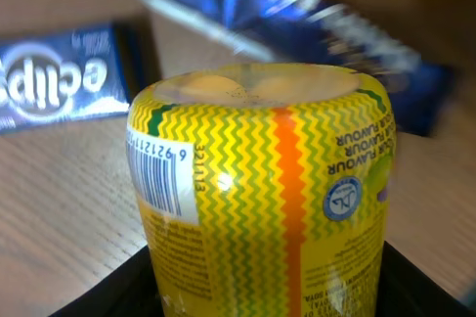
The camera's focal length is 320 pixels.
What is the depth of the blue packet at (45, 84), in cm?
13.0
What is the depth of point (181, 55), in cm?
14.7
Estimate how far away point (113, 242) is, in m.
0.173
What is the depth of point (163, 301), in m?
0.069
